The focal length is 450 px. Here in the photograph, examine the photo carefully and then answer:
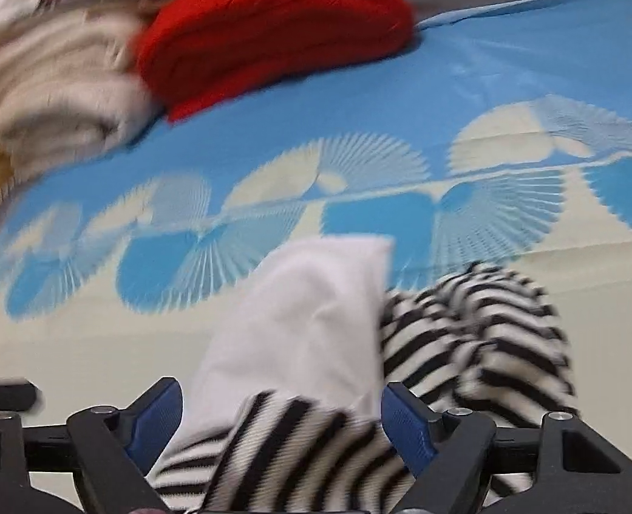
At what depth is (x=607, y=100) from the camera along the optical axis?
1.662ft

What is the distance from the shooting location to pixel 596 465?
2.72 inches

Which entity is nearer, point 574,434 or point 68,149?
point 574,434

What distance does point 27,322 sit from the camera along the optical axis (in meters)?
0.60

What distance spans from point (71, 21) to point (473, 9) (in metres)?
0.94

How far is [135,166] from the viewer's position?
867mm

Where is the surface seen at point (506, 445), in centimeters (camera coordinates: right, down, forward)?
(4.0, 3.8, 8.2)

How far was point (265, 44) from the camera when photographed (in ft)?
2.76

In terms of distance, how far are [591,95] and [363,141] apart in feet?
1.12

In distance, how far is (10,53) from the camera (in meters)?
0.93

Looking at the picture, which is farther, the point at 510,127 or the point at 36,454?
the point at 510,127

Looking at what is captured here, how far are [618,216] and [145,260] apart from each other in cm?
57.7

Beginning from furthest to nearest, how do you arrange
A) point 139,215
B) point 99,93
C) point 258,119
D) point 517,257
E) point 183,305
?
point 99,93
point 258,119
point 139,215
point 183,305
point 517,257

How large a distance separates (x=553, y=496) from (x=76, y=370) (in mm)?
541

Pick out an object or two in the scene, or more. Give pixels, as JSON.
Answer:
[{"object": "striped hem", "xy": [286, 457]}, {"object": "striped sleeve", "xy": [480, 330]}]

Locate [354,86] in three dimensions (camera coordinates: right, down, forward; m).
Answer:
(0.073, -0.307, 0.777)

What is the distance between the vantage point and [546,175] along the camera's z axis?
1.469 feet

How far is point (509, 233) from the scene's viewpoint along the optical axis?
0.41m
